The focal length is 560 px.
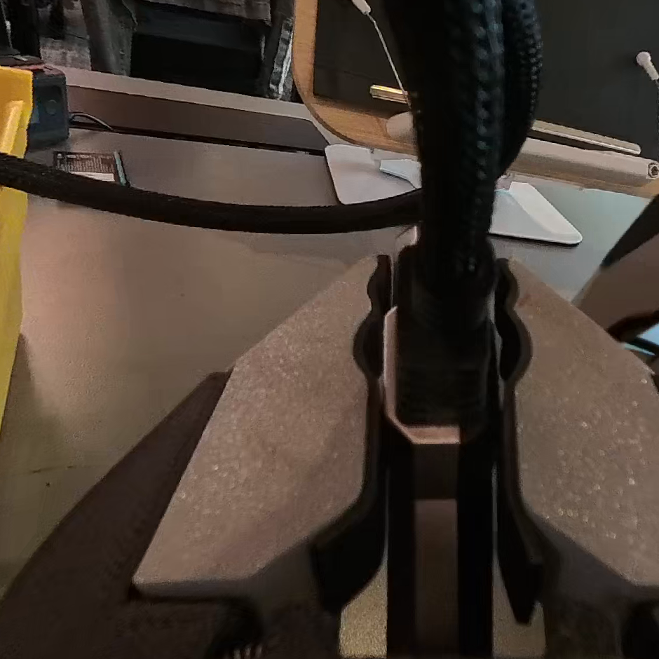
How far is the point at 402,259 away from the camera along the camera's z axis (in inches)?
3.62

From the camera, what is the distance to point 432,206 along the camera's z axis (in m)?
0.07

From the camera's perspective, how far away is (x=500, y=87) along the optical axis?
0.229 feet

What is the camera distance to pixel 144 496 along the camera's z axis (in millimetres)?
81

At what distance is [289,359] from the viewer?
0.10 metres

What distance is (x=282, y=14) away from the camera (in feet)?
5.76

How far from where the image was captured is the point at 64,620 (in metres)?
0.07

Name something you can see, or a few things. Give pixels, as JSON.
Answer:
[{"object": "black braided HDMI cable", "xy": [450, 5]}]

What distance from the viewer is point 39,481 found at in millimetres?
213
